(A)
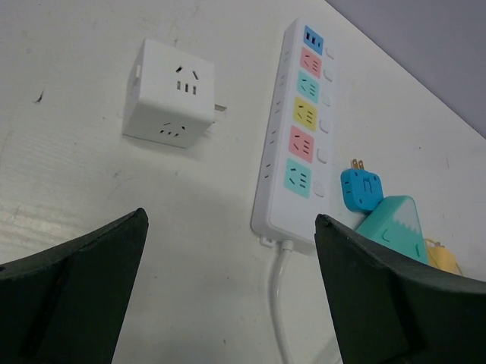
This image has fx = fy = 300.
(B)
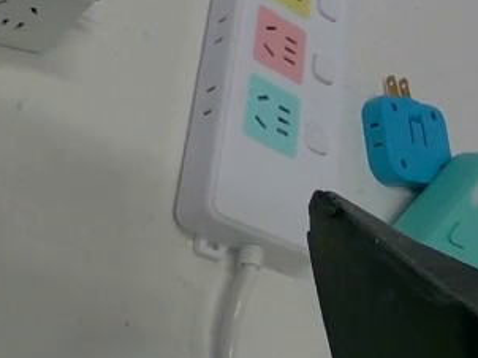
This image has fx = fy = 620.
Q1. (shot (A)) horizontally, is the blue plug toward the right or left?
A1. Right.

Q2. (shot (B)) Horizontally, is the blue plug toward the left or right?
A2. Right.

